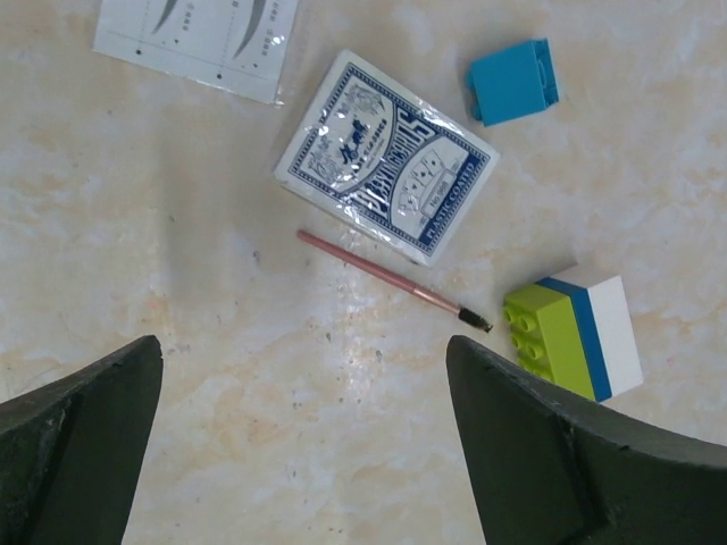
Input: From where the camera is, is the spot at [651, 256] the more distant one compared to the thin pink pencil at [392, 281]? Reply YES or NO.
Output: YES
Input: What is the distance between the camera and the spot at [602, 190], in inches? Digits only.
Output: 11.1
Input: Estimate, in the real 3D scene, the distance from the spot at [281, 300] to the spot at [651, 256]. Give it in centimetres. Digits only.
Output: 21.5
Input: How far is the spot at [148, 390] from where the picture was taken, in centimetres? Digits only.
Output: 12.8
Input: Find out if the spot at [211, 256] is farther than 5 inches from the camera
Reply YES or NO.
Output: YES
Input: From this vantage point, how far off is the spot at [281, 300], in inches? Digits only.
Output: 9.7
